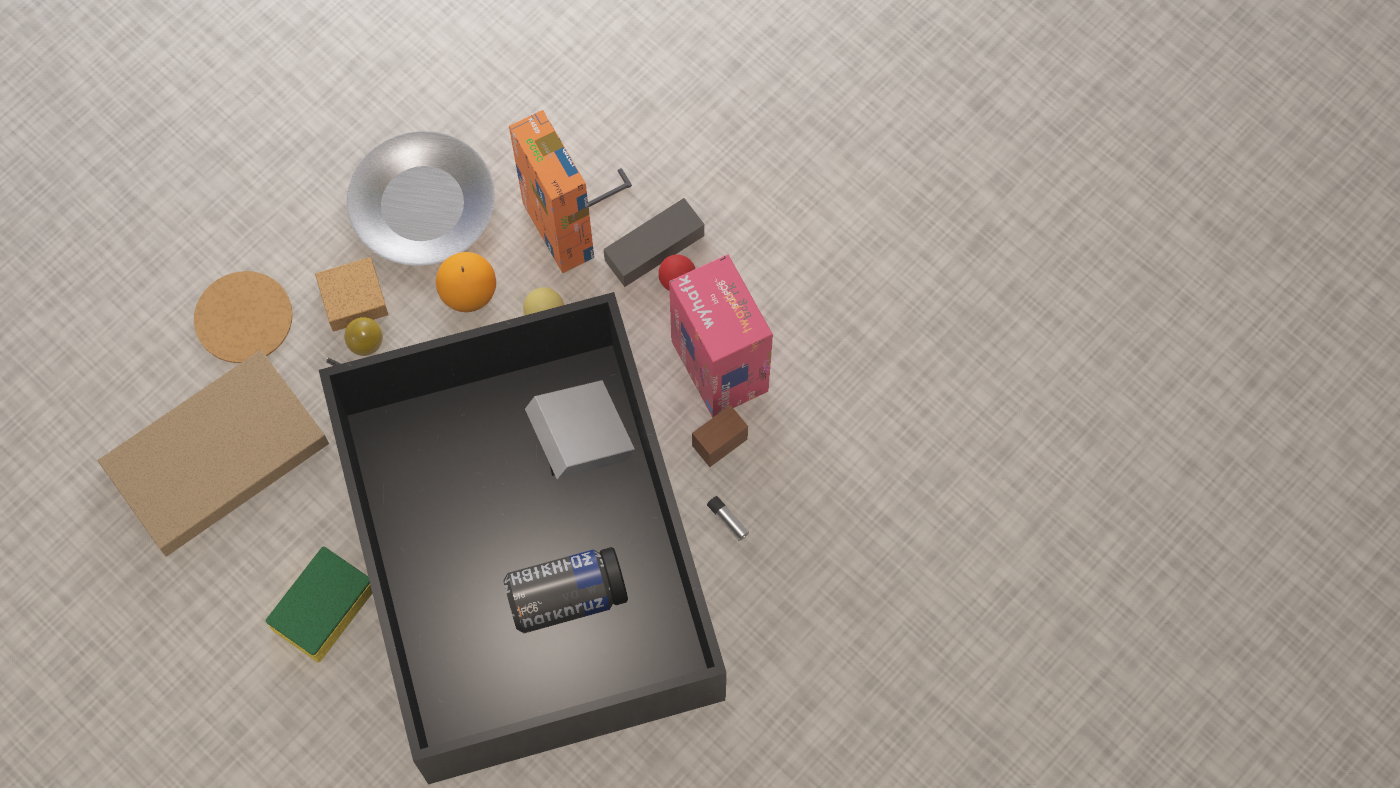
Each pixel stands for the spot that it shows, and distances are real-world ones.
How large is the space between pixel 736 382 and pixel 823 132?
338mm

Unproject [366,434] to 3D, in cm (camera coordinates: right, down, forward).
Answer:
(-34.2, 4.1, 226.6)

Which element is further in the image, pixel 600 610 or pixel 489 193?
pixel 489 193

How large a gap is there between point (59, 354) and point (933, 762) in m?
0.989

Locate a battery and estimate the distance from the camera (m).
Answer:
(728, 518), 2.223 m

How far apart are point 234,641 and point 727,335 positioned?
1.894ft

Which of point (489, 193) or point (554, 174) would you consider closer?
point (554, 174)

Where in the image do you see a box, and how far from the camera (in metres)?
[720, 335], 2.133 metres

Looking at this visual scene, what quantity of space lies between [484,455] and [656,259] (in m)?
0.274

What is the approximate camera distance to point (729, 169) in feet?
7.782

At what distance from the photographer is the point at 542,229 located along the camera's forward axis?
2.312m

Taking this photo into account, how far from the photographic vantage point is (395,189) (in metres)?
2.360

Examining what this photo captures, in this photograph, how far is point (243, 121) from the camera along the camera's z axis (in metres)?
2.393

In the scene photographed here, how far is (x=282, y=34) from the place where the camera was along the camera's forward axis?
7.970ft

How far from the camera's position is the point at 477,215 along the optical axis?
7.675 feet

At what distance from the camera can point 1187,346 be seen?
2301mm

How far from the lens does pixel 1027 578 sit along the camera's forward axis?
2215mm

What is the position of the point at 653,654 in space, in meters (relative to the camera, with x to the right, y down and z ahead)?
(-0.046, 0.257, 2.186)
